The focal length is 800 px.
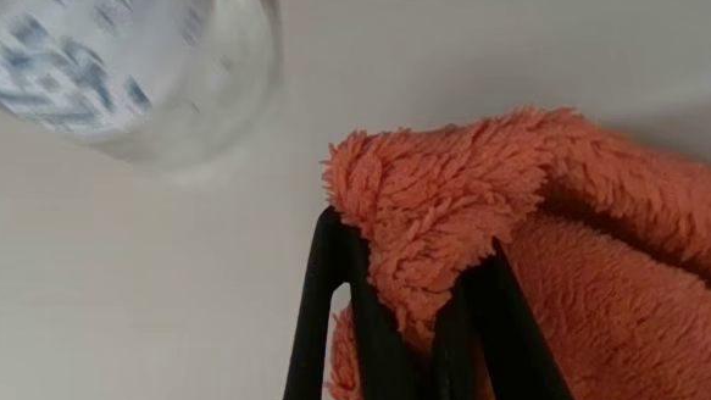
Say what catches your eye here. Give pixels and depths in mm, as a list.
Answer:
- beige counter (37, 387): 250 mm

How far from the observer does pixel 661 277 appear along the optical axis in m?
0.128

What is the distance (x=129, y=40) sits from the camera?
0.192 meters

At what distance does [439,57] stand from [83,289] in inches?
5.84

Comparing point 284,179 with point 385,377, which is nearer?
point 385,377

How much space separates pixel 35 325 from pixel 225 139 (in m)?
0.092

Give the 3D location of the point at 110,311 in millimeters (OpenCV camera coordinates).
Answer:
(-78, 35, 246)

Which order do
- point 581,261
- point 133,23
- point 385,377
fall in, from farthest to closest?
point 133,23 → point 581,261 → point 385,377

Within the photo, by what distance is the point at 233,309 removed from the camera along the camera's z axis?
0.748 ft

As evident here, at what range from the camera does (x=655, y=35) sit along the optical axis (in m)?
0.150

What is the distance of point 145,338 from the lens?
0.238m

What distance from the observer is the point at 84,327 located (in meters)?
0.248

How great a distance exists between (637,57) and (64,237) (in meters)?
0.191

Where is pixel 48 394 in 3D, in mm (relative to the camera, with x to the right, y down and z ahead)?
(-99, 62, 247)

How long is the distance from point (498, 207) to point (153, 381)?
6.04 inches

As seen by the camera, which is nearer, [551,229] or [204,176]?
[551,229]

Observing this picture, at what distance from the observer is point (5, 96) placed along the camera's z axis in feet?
0.618

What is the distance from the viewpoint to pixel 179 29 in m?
0.202
